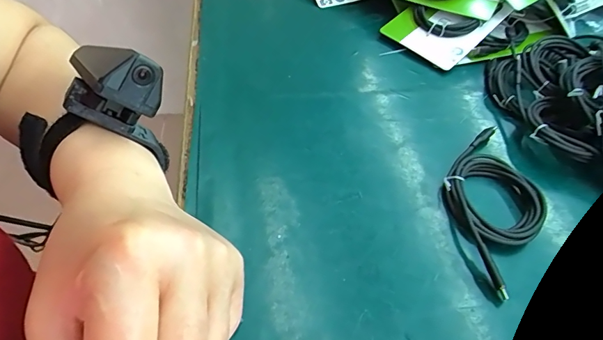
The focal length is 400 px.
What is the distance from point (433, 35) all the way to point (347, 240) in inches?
11.71

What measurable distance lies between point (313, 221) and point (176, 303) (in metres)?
0.18

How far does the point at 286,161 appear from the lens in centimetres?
35.3

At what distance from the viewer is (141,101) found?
0.21 m

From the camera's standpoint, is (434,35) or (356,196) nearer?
(356,196)

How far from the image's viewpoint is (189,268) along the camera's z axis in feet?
0.47

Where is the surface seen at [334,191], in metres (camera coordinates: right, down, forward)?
(0.028, 0.018, 0.333)

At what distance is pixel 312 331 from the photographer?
26.1 cm

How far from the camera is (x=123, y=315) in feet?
0.41

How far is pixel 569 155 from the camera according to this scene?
1.175ft

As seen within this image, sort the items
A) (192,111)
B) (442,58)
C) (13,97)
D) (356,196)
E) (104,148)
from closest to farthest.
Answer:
(104,148)
(13,97)
(356,196)
(192,111)
(442,58)

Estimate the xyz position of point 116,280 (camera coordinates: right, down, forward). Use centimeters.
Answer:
(-6.0, 3.6, 12.9)

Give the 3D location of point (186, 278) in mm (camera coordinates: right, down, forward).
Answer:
(-41, 39, 143)

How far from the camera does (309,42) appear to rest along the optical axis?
1.549ft

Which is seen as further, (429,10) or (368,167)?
(429,10)

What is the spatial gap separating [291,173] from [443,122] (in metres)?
0.17

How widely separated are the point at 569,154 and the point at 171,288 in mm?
364

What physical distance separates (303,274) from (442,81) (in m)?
0.28

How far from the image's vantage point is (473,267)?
30.0 cm

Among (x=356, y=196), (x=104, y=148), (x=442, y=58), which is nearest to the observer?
(x=104, y=148)

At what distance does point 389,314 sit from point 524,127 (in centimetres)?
25.1

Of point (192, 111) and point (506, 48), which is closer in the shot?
point (192, 111)

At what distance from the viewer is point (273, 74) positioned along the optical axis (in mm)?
423
